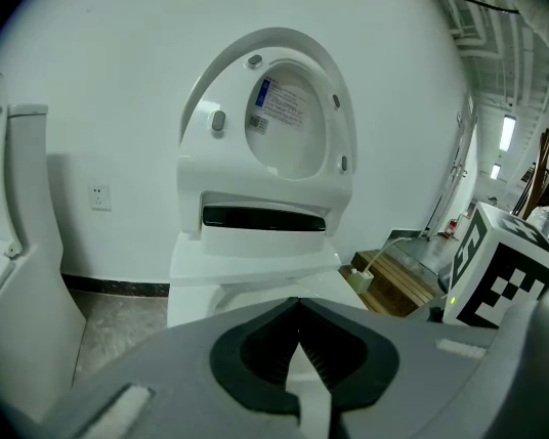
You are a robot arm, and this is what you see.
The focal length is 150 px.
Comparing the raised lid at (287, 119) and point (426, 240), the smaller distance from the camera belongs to the raised lid at (287, 119).
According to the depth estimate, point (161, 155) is 389 mm from the camera.
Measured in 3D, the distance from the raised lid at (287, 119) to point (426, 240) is 2114 mm.
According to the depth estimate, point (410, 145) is 690 mm from the camera.
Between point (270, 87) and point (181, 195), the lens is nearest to point (181, 195).
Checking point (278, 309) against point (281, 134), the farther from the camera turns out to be point (281, 134).
